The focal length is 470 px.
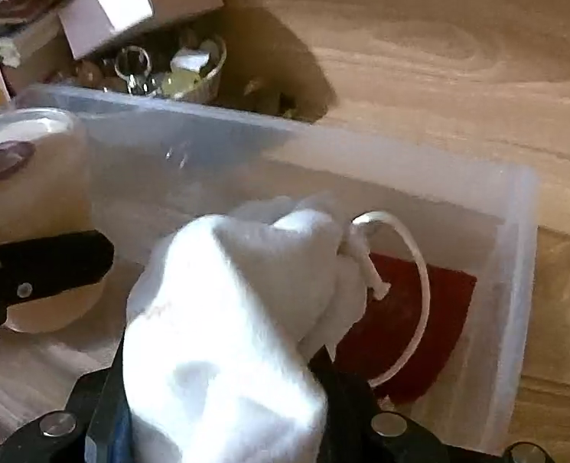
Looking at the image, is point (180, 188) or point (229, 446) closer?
point (229, 446)

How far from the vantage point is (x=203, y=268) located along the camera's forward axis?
0.09 meters

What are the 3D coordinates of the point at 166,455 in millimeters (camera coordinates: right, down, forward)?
(-20, 40, 75)

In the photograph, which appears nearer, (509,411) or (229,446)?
(229,446)

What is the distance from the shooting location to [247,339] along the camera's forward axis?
3.26 inches

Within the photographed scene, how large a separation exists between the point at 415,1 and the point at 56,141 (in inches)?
8.14

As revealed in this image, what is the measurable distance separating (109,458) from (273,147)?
14.7 cm

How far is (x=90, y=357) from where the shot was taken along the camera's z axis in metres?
0.20

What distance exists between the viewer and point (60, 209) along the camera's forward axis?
0.14 m

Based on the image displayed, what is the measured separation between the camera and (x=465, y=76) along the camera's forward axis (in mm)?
263

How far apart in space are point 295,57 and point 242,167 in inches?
4.84

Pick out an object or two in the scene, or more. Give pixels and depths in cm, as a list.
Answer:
- bin (516, 247): 13.4 cm
- white drawstring pouch (233, 362): 8.1 cm

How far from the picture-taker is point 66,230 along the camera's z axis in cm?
14.4

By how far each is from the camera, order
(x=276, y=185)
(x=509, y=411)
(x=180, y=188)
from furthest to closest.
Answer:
(x=180, y=188)
(x=276, y=185)
(x=509, y=411)

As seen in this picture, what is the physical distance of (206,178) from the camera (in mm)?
229

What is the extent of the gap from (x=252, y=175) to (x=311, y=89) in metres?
0.12

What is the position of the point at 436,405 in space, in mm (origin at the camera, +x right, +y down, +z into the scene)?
(56, 63, 158)

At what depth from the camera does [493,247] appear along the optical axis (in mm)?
182
